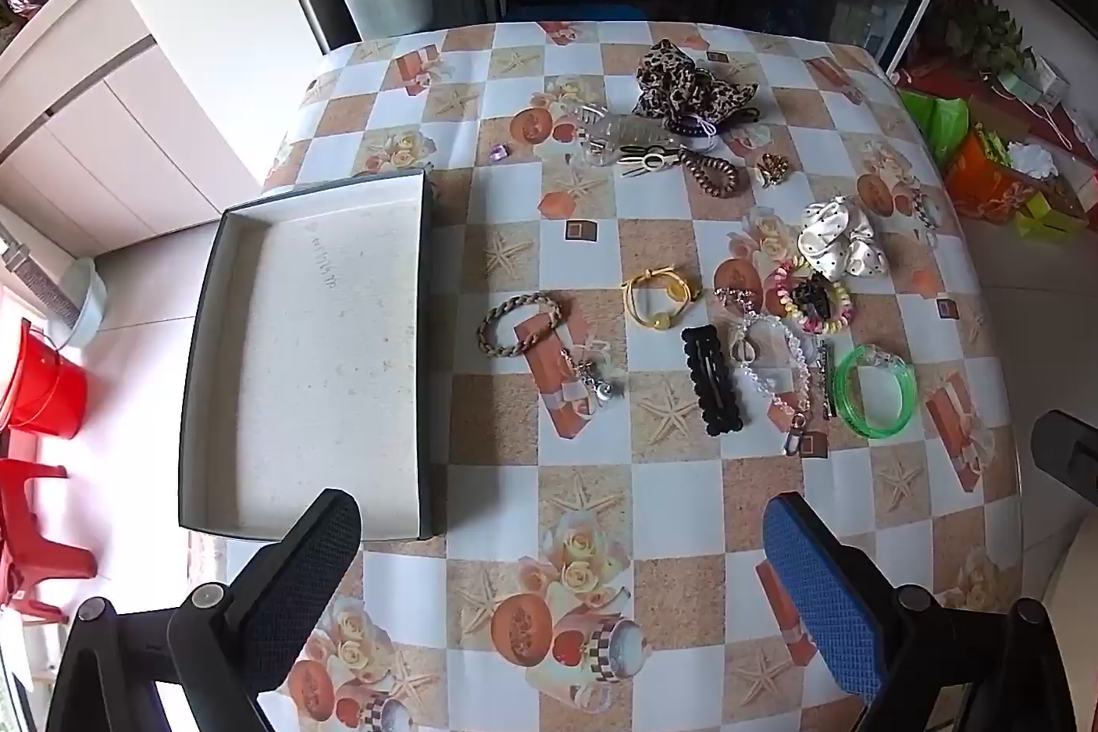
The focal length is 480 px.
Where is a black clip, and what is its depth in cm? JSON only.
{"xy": [714, 388], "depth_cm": 33.1}
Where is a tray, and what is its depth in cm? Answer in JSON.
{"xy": [320, 369], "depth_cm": 34.3}
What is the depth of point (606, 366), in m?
0.34
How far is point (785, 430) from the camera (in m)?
0.32
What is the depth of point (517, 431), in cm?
33.1
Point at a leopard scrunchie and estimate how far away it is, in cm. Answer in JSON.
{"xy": [691, 83], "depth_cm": 38.4}
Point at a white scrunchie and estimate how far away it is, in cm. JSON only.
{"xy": [843, 240], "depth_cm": 33.6}
